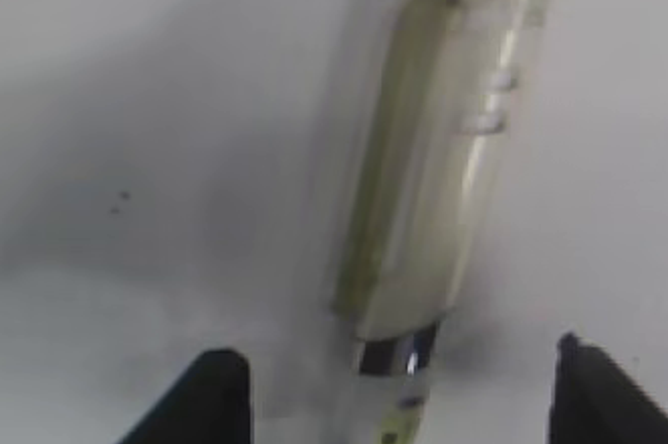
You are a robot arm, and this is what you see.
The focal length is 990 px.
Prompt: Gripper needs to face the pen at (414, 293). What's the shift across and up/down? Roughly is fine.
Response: 2 millimetres to the right and 16 millimetres up

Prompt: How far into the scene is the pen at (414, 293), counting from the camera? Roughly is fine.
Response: approximately 117 millimetres

